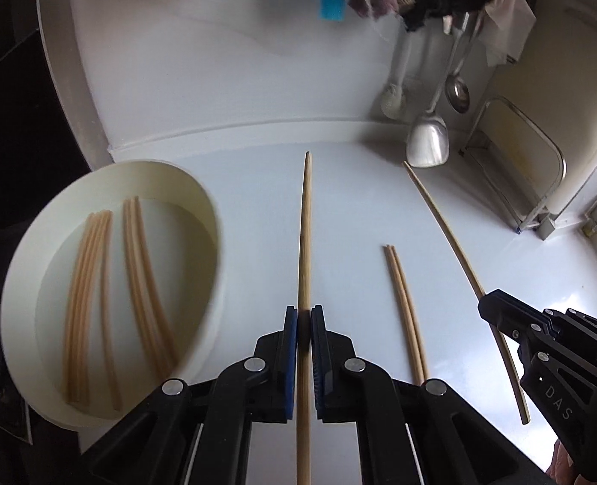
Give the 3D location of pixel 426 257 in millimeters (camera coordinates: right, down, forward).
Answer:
(160, 18, 303)

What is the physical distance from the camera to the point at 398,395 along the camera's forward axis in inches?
2.65

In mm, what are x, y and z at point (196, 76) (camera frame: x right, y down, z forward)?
(-145, -235, 299)

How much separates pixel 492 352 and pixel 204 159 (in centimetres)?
48.4

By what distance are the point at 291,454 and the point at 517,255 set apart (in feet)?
1.372

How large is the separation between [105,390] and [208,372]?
106 millimetres

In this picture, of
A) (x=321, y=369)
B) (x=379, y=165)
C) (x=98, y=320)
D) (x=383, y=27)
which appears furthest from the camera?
(x=379, y=165)

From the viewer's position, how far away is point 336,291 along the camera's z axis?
270 millimetres

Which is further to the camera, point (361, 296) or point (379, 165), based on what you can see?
point (379, 165)

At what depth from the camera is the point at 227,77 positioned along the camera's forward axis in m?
0.314

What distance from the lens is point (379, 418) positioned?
5.5 cm

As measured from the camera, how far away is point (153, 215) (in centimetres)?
28.2

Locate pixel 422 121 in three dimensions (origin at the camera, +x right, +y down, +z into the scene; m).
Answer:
(0.191, -0.190, 0.348)

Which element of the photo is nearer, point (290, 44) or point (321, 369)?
point (321, 369)

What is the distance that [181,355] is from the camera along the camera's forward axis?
19.7 centimetres

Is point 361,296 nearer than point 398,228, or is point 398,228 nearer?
point 361,296

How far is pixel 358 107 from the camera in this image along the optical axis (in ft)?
1.298

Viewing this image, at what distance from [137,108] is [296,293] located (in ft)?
1.168

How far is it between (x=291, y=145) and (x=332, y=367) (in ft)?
1.284

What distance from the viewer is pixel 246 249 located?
29.4 centimetres

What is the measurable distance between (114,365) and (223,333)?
116 mm

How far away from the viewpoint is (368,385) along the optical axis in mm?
68

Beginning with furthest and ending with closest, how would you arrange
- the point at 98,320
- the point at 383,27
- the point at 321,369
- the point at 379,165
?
the point at 379,165 > the point at 383,27 > the point at 98,320 > the point at 321,369
